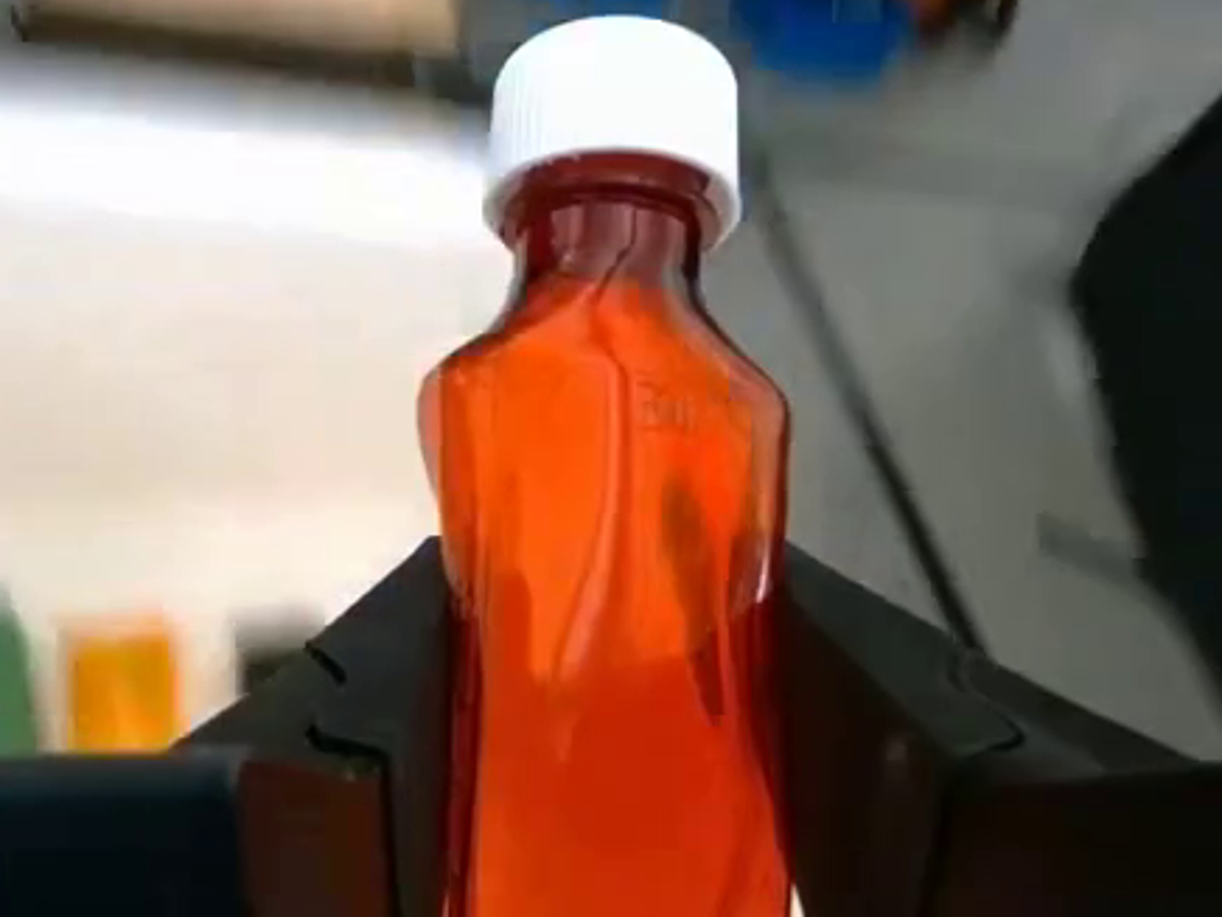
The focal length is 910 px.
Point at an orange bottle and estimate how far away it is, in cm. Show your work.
Position in the image: (601, 413)
Edge pixels: (430, 468), (783, 466)
Apparent size = √((783 - 430)² + (468 - 466)²) = 353 px
Actual size ≈ 3.5 cm
Distance = focal length × actual size / apparent size = 910 × 3.5 / 353 = 9.0 cm
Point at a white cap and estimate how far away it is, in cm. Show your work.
Position in the image: (612, 85)
Edge pixels: (491, 117), (734, 136)
Apparent size = √((734 - 491)² + (136 - 117)²) = 244 px
Actual size ≈ 2.6 cm
Distance = focal length × actual size / apparent size = 910 × 2.6 / 244 = 9.7 cm
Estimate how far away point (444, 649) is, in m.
0.080
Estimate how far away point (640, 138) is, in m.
0.089
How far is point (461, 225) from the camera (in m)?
0.303
